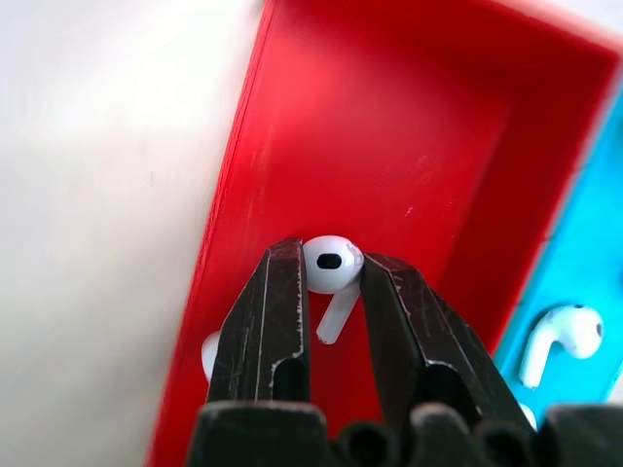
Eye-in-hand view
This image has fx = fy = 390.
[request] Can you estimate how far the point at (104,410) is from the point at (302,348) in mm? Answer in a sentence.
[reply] The distance from the point at (302,348) to the point at (104,410) is 85 mm.
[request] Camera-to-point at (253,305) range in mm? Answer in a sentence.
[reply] From the look of it, the point at (253,305) is 70 mm from the camera.
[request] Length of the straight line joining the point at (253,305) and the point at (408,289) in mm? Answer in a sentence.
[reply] The distance separating the point at (253,305) and the point at (408,289) is roughly 31 mm.
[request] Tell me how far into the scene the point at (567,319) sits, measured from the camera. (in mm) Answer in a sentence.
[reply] From where the picture was taken, the point at (567,319) is about 112 mm away.
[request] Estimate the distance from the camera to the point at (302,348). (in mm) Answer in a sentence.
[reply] The camera sees the point at (302,348) at a depth of 62 mm.
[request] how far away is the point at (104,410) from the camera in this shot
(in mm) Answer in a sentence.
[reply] Measured from the camera, the point at (104,410) is 112 mm away.
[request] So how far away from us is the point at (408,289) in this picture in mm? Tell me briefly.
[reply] The depth of the point at (408,289) is 77 mm.
